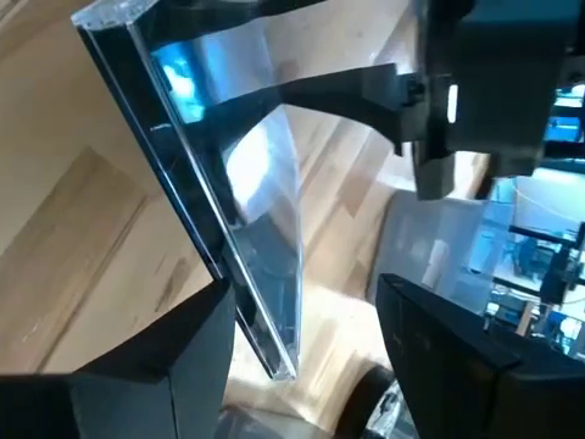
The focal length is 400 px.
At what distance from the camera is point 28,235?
137mm

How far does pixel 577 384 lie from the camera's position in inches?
1.81

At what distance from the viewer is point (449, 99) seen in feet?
0.48

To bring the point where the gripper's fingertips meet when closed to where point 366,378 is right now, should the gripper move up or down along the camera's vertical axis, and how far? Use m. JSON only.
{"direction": "down", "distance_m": 0.181}

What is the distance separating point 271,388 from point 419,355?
0.26 metres

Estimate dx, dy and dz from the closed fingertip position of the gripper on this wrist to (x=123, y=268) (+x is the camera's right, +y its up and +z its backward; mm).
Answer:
(-81, -4, -65)

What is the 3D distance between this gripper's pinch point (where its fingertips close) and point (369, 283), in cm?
34.0

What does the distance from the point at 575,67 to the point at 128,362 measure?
0.15 metres

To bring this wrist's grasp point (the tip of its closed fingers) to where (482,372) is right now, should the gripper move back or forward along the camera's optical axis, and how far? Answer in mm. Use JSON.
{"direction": "back", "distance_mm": 47}

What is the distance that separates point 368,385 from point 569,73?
0.44 metres

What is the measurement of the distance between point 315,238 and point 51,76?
0.21m

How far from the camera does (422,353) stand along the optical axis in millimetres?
81

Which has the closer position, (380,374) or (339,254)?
(339,254)

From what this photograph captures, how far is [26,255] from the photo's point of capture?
138 millimetres

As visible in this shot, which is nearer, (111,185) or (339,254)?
(111,185)

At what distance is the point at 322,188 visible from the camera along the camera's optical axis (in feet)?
0.98

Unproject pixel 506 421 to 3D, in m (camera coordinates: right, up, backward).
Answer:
(0.030, -0.029, -0.058)

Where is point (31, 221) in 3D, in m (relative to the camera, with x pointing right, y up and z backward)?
(-0.095, -0.001, -0.137)

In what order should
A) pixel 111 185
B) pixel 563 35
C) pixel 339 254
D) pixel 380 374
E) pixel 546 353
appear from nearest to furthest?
pixel 546 353, pixel 563 35, pixel 111 185, pixel 339 254, pixel 380 374

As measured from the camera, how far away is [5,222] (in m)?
0.13

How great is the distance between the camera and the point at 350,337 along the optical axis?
0.43 m

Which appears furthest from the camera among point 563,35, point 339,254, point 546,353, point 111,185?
point 339,254

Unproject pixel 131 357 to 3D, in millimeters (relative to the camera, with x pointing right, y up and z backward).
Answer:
(-26, -22, -61)

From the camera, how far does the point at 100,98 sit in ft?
0.48

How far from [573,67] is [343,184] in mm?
202

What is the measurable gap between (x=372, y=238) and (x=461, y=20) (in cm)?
29.2
